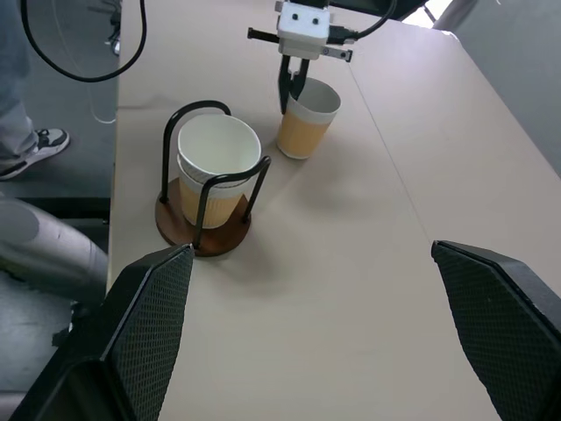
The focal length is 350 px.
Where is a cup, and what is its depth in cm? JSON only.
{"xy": [308, 117], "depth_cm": 39.6}
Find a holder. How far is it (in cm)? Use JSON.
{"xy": [219, 240], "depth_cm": 35.6}
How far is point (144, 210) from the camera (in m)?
0.356
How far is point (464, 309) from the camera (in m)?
0.088
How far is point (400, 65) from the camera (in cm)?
67.7
